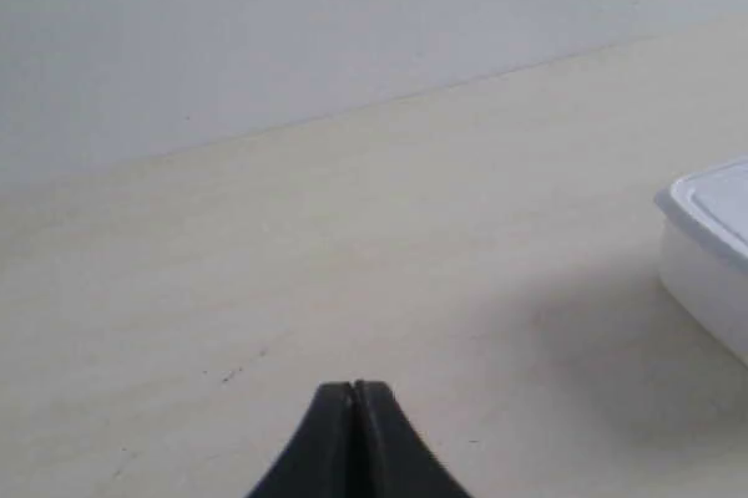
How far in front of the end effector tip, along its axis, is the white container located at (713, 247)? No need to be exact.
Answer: About 192 mm along the axis.
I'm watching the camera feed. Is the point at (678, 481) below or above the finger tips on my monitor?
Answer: The point at (678, 481) appears below the finger tips in the picture.
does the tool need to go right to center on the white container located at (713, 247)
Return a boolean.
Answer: true
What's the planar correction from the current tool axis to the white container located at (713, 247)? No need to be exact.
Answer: The gripper should go 181 mm to the right and 29 mm down.
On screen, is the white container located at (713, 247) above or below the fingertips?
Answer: The white container located at (713, 247) appears above the fingertips in the image.
